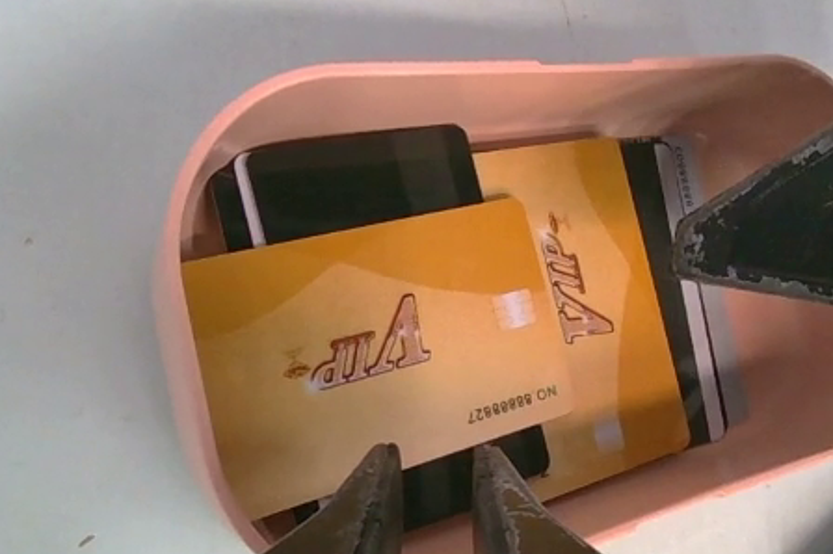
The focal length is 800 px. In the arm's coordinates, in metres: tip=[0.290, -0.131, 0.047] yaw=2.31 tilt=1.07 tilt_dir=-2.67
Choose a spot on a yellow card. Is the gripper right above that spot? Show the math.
Yellow card: pixel (376, 329)
Where the gripper would land: (358, 466)
Gap right in the image ≈ -0.001 m
Gap up in the image ≈ 0.030 m
Image right, in the arm's axes = (cos(yaw), sin(yaw)) = (cos(2.31), sin(2.31)) = (-0.674, 0.739)
Image up, in the arm's axes = (-sin(yaw), cos(yaw)) = (-0.739, -0.674)
Move = gap right × image right + gap up × image up = -0.001 × (-0.674, 0.739) + 0.030 × (-0.739, -0.674) = (-0.021, -0.021) m
New position = tip + move = (0.290, -0.131) + (-0.021, -0.021) = (0.269, -0.152) m
Length of the move = √((-0.021)² + (-0.021)²) = 0.030 m
Lined up (within 0.02 m)? 0.030 ≥ 0.02, so no
